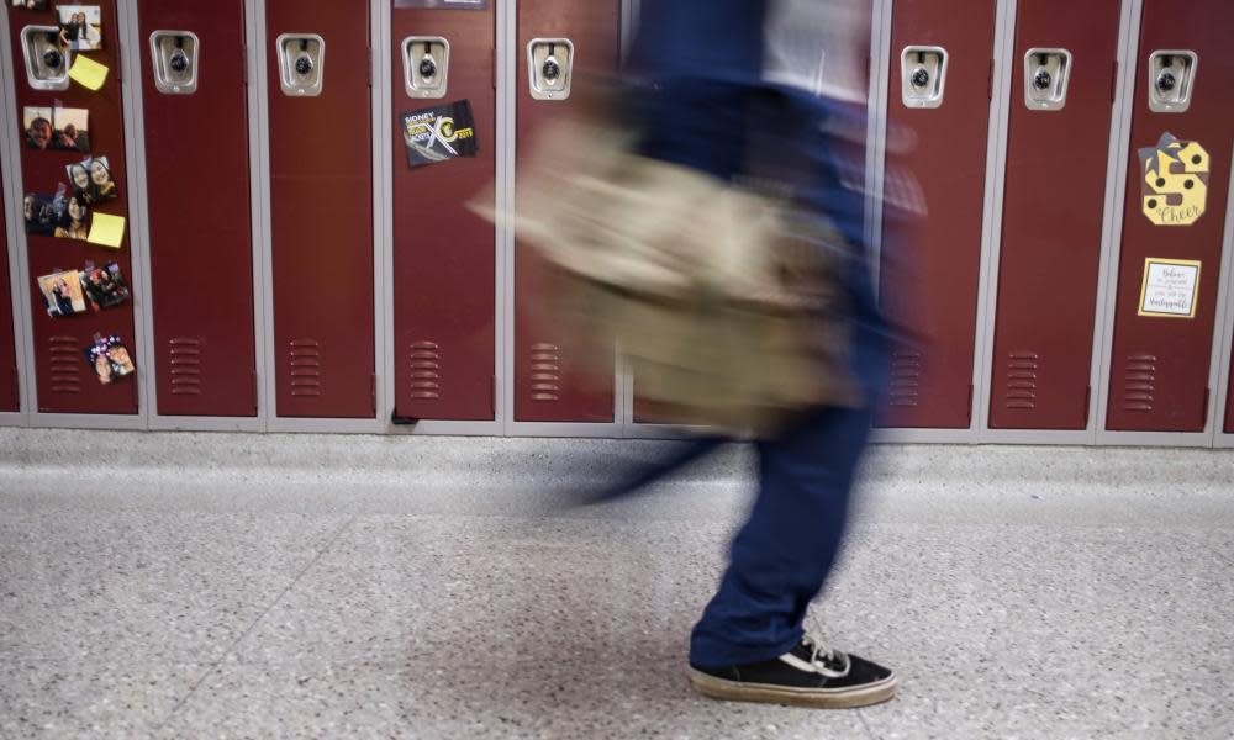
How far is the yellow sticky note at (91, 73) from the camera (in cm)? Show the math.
Opposite edges: (71, 64), (105, 82)
Actual size ≈ 12.8 cm
Apparent size = sqrt((105 - 71)^2 + (82 - 64)^2) = 38 px
Focal length ≈ 990 px
Depth = focal length * actual size / apparent size = 990 * 12.8 / 38 = 333.5 cm
